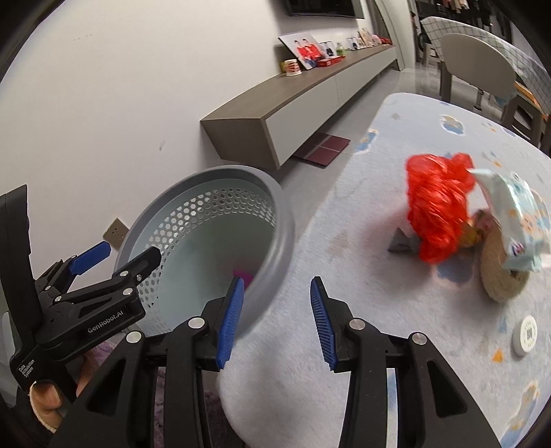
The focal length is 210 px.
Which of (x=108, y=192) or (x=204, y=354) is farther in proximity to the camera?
(x=108, y=192)

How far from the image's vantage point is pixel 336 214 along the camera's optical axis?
0.216m

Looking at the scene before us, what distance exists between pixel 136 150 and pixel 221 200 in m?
0.488

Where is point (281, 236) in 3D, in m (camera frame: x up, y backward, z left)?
(-0.001, -0.193, -0.004)

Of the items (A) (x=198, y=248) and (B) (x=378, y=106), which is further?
(B) (x=378, y=106)

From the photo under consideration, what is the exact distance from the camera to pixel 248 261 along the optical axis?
43.3 cm

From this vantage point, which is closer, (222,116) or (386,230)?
(386,230)

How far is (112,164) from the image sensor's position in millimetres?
506

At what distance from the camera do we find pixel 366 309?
0.156 meters

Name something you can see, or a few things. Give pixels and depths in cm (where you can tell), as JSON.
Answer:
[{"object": "round woven coaster", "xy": [499, 271]}, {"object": "wet-wipe pack", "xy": [517, 221]}, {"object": "white round disc", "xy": [525, 335]}, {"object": "grey scrap", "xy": [401, 242], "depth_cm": 16.9}, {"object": "red plastic bag", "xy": [437, 206], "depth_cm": 11.9}, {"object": "table", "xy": [379, 311], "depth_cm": 15.2}]

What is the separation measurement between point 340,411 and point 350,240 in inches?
6.05

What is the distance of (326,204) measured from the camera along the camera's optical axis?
227mm

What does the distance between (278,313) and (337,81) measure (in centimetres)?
103.7

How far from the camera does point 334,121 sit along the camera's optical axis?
45.22 inches

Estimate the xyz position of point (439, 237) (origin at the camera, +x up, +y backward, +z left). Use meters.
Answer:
(-0.001, -0.121, -0.119)

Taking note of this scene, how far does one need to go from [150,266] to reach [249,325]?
0.096 meters

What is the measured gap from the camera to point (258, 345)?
6.33 inches

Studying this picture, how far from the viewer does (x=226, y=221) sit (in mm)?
372
